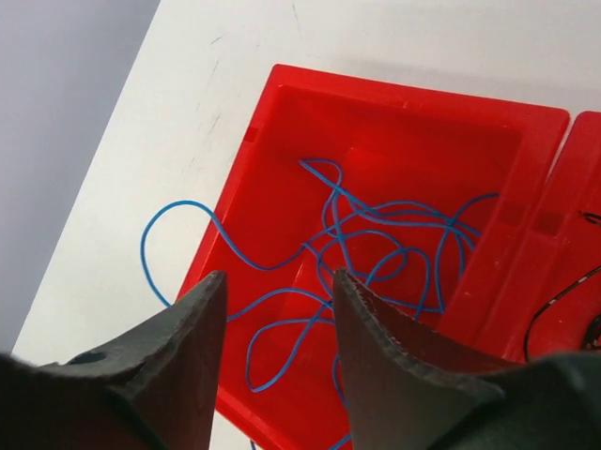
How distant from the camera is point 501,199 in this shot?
12.4 cm

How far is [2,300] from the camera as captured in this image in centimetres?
42.4

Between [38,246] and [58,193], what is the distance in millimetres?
63

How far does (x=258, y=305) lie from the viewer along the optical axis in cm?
22.4

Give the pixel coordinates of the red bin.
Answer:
(409, 131)

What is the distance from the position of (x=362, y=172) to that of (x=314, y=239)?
0.05m

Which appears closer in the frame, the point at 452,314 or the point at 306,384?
the point at 452,314

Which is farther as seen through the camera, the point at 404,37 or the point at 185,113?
the point at 185,113

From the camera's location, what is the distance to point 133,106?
36.8 centimetres

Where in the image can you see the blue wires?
(339, 211)

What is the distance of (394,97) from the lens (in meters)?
0.15

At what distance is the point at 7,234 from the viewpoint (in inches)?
15.94

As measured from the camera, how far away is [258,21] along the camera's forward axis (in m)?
0.31

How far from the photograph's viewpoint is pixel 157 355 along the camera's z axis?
0.233ft

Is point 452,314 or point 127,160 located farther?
point 127,160

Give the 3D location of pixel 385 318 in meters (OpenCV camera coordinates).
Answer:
(0.020, 0.022, 0.096)

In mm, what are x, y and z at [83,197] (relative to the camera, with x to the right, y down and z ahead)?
(-209, -27, 380)

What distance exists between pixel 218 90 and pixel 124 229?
0.461ft

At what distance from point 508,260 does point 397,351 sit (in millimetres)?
63
